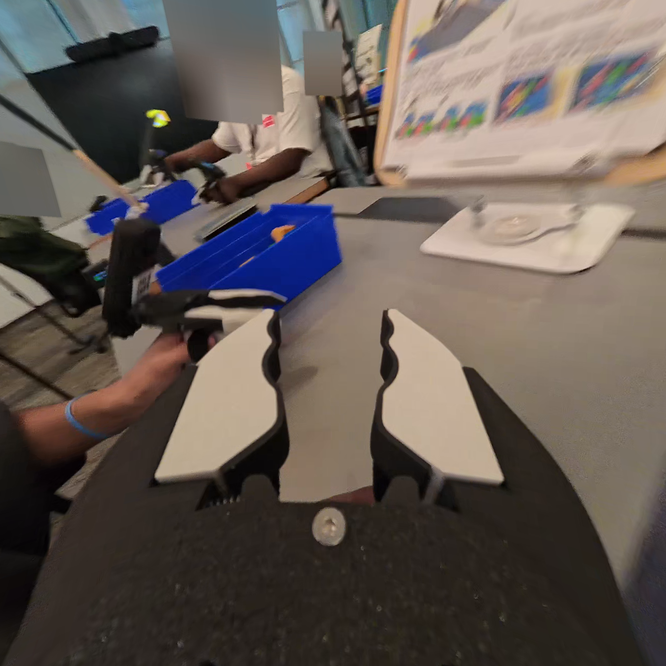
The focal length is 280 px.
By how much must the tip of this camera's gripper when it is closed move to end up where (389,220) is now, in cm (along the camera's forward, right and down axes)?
(45.7, 12.3, -23.3)

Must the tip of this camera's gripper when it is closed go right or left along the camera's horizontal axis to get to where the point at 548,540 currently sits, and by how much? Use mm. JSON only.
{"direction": "right", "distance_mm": 40}

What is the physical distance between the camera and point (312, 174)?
1.278 metres

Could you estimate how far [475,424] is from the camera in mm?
73

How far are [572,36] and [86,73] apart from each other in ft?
13.578

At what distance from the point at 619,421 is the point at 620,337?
0.091 metres

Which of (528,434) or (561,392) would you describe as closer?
(528,434)

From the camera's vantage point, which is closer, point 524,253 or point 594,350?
point 594,350

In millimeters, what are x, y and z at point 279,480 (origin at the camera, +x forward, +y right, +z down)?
(255, -49, 135)

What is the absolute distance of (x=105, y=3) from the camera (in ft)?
10.404

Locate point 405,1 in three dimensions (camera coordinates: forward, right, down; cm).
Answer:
(34.5, 9.0, -40.8)

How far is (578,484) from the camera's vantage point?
0.187 meters

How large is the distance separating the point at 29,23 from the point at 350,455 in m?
5.662

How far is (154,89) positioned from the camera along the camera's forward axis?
9.700 ft

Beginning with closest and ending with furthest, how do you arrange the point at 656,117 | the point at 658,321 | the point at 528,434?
the point at 528,434
the point at 656,117
the point at 658,321

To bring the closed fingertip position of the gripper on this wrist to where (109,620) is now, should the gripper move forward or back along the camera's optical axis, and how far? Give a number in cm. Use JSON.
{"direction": "back", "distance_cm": 10.4}

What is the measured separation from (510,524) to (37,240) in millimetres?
2372

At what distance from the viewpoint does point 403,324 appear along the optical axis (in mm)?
113

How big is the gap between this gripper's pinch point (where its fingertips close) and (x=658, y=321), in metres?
0.312

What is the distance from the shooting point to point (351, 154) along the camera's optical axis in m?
1.352

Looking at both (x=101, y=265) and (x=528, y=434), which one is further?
(x=101, y=265)

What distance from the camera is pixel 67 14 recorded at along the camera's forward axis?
3.204 m

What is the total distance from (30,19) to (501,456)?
5739 millimetres

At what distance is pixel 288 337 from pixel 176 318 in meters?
0.170

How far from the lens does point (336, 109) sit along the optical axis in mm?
1279

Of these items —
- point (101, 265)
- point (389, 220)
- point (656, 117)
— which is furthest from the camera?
point (101, 265)

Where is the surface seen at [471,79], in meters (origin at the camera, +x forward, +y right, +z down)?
(0.302, 0.149, -0.274)
